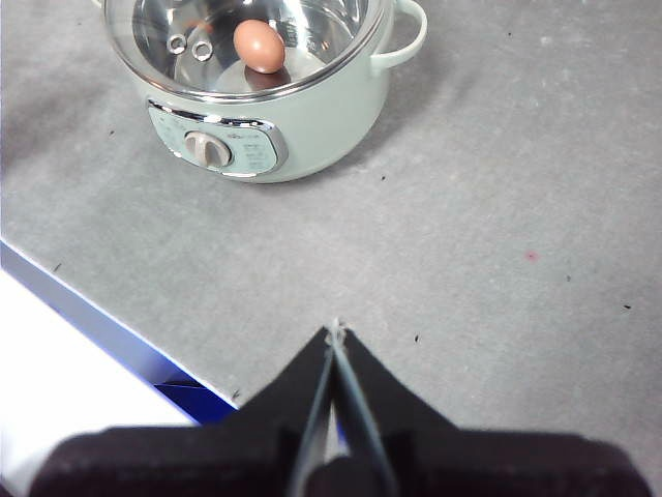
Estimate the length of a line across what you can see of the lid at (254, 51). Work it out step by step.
Physical size ≈ 19.2 cm
Edge pixels: (117, 51), (358, 51)
Size in pixels = 358 − 117 = 241 px
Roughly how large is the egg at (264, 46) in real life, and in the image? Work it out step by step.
Physical size ≈ 4.4 cm
Edge pixels: (235, 46), (283, 46)
Size in pixels = 283 − 235 = 48 px
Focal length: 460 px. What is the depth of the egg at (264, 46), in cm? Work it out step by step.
Distance from the camera = focal length × physical size ÷ size in pixels = 460 × 4.4 ÷ 48 = 42.2 cm
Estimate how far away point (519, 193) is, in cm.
45.6
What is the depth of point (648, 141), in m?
0.47
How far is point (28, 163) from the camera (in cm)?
49.6
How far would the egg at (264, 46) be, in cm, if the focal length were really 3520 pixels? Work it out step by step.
Distance from the camera = focal length × physical size ÷ size in pixels = 3520 × 4.4 ÷ 48 = 322.7 cm
